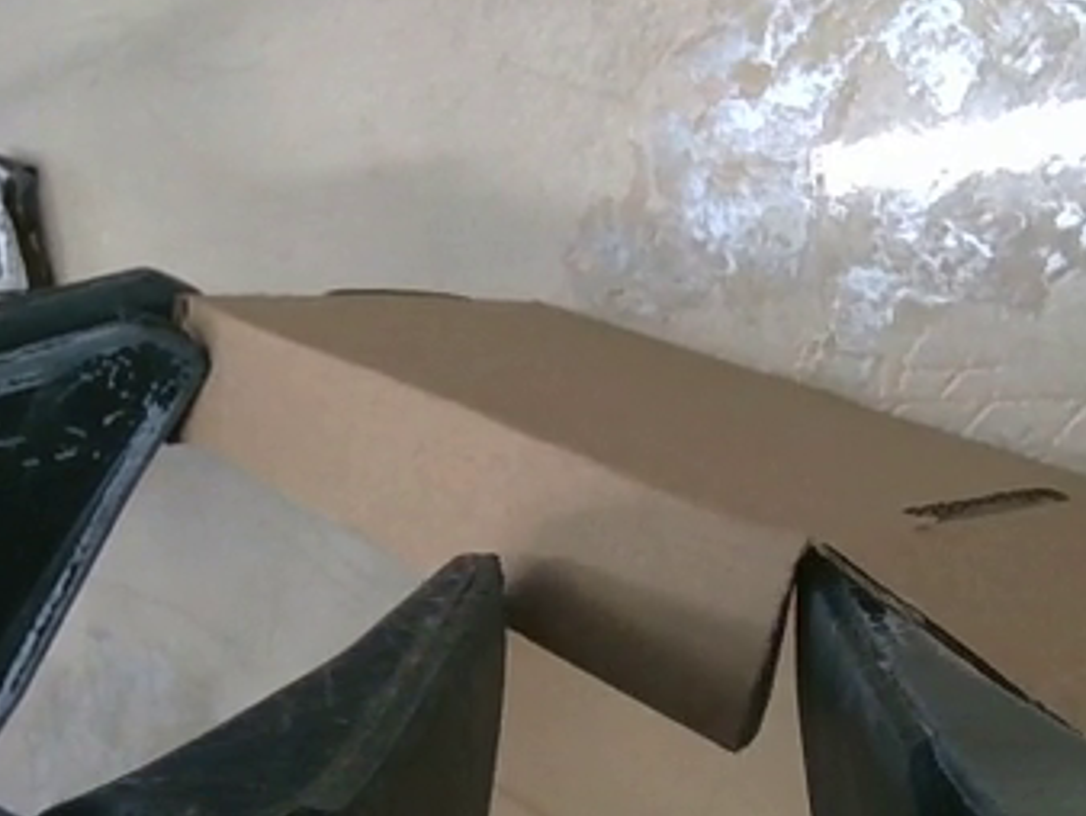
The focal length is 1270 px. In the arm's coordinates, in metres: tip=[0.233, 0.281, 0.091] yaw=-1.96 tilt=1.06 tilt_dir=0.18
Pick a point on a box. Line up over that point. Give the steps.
Box: at (647, 483)
Going straight down, the gripper lands at: (643, 582)
Gap right in the image ≈ 0.004 m
Gap up in the image ≈ 0.012 m
Image right, in the arm's axes = (cos(yaw), sin(yaw)) = (cos(-1.96), sin(-1.96)) = (-0.379, -0.925)
Image up, in the arm's axes = (-sin(yaw), cos(yaw)) = (0.925, -0.379)
Move = gap right · image right + gap up · image up = 0.004 · (-0.379, -0.925) + 0.012 · (0.925, -0.379) = (0.010, -0.008) m
Goal = tip + move = (0.233, 0.281) + (0.010, -0.008) = (0.243, 0.273) m
Distance to move = √(0.010² + (-0.008)²) = 0.013 m
Lined up already (within 0.02 m)? 0.013 < 0.02, so yes
